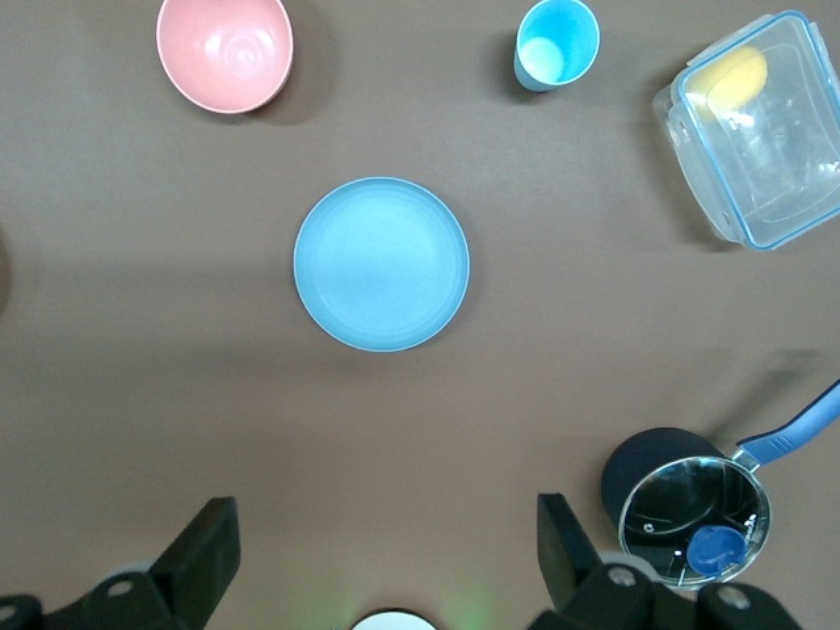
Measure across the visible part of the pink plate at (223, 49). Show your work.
Actual size ≈ 13.2 cm
Edge pixels: (160, 57), (292, 57)
Size in the image = 292 − 160 = 132 px
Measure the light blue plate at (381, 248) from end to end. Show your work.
Actual size ≈ 20.3 cm
Edge pixels: (294, 264), (469, 264)
Size in the image = 469 − 294 = 175 px
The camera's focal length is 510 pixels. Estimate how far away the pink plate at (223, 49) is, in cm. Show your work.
Distance from the camera = focal length × actual size ÷ size in the image = 510 × 13.2 ÷ 132 = 51.0 cm
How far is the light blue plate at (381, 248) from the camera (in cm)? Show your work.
Distance from the camera = focal length × actual size ÷ size in the image = 510 × 20.3 ÷ 175 = 59.2 cm
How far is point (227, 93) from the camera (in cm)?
54.5
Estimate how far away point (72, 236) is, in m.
0.601
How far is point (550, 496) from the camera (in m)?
0.141
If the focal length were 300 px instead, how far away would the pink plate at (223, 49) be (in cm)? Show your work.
Distance from the camera = focal length × actual size ÷ size in the image = 300 × 13.2 ÷ 132 = 30.0 cm
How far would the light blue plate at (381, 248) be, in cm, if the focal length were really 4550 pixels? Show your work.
Distance from the camera = focal length × actual size ÷ size in the image = 4550 × 20.3 ÷ 175 = 527.8 cm
